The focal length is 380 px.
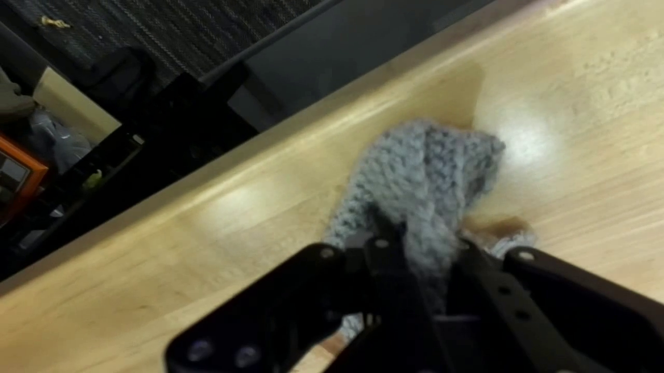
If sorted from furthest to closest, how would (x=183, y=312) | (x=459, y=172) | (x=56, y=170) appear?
(x=56, y=170)
(x=183, y=312)
(x=459, y=172)

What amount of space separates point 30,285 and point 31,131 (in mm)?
1035

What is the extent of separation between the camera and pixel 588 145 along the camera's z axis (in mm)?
151

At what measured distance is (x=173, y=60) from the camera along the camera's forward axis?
44.08 inches

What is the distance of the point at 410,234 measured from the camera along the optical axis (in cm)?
13.1

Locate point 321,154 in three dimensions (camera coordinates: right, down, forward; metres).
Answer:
(-0.004, -0.014, 0.159)

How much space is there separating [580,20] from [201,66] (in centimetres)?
114.5

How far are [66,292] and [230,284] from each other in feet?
0.314

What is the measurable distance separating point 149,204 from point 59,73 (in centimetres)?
114.1

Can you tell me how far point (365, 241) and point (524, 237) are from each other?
0.281 feet

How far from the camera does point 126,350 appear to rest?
0.777 ft

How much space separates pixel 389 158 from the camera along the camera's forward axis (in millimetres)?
138

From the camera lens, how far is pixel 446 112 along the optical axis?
0.481 feet

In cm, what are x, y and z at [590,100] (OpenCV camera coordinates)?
(9.6, -3.2, 14.1)

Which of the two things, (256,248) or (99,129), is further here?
(99,129)

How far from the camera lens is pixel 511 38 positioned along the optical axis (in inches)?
5.18

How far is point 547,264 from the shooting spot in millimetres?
115

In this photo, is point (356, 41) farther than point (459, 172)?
Yes

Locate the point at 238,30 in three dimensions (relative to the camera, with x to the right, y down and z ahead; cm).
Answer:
(-26.2, -43.9, 106.5)

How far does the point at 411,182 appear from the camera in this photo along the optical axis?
0.133 metres

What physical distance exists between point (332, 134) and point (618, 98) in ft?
0.351

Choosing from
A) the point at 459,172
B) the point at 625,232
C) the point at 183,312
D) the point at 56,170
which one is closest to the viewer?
the point at 459,172

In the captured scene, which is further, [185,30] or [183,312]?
[185,30]
